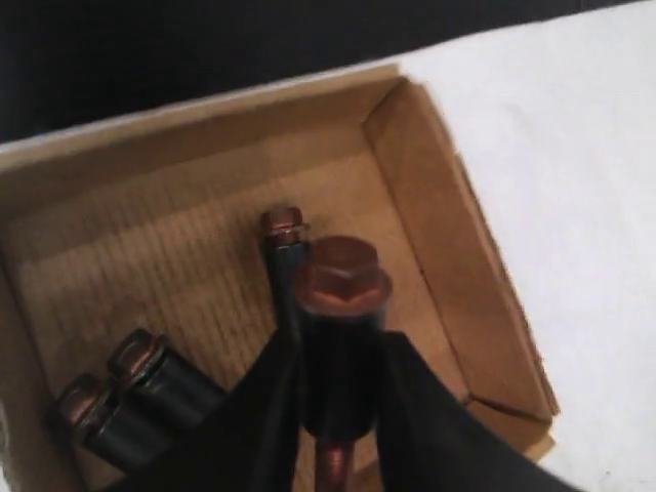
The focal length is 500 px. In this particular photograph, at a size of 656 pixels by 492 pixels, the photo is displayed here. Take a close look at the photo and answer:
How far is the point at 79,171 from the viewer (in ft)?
0.464

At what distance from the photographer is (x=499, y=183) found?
0.242m

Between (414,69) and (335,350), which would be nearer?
(335,350)

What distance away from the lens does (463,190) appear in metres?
0.188

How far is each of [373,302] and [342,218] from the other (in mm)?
111

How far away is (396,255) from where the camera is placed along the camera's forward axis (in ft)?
0.690

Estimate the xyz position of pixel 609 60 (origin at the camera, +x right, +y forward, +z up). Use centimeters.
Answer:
(15.9, 29.0, 9.3)

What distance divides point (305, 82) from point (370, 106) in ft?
0.147

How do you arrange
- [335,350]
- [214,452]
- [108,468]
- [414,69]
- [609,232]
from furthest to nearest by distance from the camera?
[609,232] → [414,69] → [108,468] → [335,350] → [214,452]

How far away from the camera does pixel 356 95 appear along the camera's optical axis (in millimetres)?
178

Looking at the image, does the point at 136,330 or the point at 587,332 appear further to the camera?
the point at 587,332

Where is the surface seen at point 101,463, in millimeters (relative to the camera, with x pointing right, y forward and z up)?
(-68, 154, -72)

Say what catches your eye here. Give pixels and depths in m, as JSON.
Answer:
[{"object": "cardboard box", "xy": [451, 257], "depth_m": 0.203}]

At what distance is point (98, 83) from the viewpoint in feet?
0.564

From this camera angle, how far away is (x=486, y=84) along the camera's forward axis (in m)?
0.245

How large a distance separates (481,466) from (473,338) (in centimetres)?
14.9

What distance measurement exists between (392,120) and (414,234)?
1.90 inches

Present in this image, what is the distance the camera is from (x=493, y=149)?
243 millimetres
